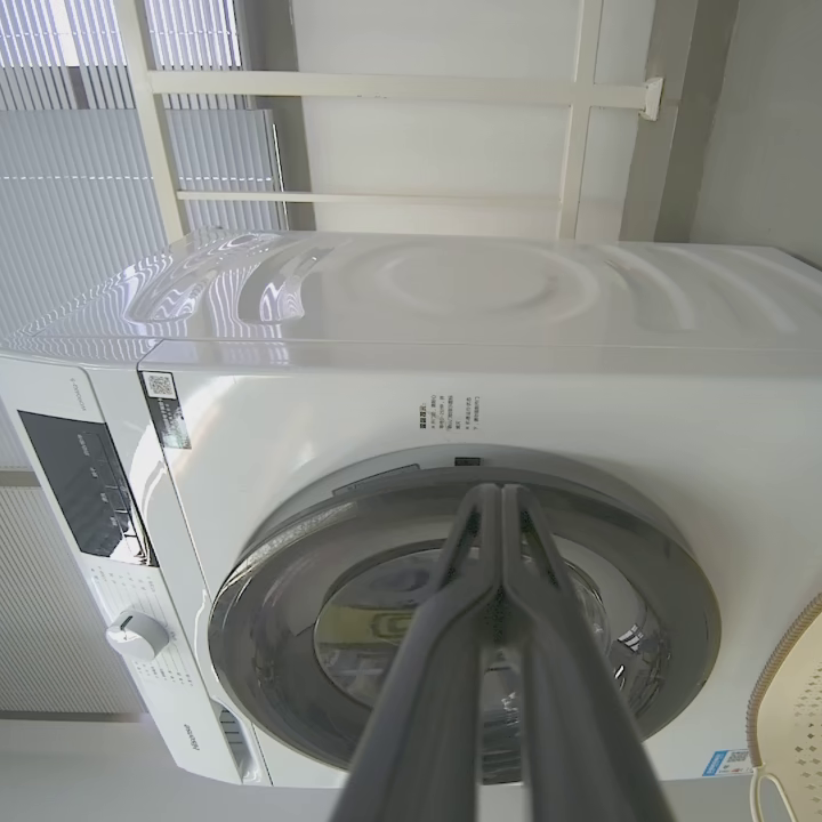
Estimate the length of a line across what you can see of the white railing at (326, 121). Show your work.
Physical size: about 77.8 cm
Opposite edges: (139, 121), (588, 121)
Apparent size = 588 - 139 = 449 px
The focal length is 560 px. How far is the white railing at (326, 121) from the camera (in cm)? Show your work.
Depth = focal length * physical size / apparent size = 560 * 77.8 / 449 = 97.0 cm
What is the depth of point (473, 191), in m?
1.085
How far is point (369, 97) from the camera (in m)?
0.994
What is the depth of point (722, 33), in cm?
86.7
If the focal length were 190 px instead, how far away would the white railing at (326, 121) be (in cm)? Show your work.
Depth = focal length * physical size / apparent size = 190 * 77.8 / 449 = 32.9 cm
